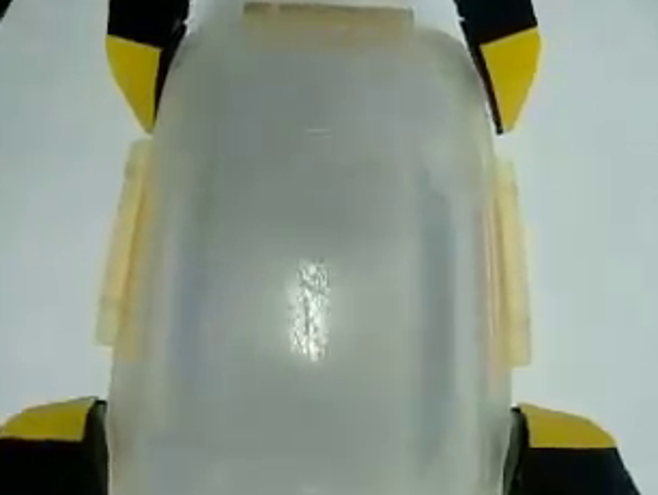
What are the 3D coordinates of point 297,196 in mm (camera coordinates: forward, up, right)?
(130, 15, -9)

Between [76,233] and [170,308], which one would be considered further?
[76,233]

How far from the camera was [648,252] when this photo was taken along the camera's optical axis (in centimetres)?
20.7

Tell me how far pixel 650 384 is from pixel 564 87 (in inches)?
6.99

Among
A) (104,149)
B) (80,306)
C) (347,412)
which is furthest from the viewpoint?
(104,149)

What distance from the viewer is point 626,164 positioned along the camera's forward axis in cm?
22.2

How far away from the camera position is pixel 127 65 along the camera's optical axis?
0.430ft

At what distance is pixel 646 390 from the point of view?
0.185m

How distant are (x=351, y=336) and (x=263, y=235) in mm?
37

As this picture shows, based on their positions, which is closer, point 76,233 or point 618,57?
point 76,233

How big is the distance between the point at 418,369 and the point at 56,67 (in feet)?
0.846

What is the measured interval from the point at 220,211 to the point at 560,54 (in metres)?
0.241

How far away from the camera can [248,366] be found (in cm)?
11.9

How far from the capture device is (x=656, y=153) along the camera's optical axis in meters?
0.226

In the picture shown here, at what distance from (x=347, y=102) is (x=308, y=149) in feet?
0.068

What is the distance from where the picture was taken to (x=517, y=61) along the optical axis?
122 mm

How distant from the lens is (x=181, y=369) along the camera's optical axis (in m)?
0.118

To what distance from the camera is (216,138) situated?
0.132 metres

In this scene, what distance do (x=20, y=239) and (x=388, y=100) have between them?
0.189m

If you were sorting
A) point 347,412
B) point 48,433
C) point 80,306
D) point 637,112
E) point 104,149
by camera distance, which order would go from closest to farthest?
1. point 48,433
2. point 347,412
3. point 80,306
4. point 104,149
5. point 637,112

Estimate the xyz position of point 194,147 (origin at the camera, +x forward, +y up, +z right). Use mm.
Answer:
(131, 30, -41)

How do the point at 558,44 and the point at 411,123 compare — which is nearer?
the point at 411,123

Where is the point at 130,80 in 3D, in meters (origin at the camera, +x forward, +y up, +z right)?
(0.135, 0.055, -0.067)
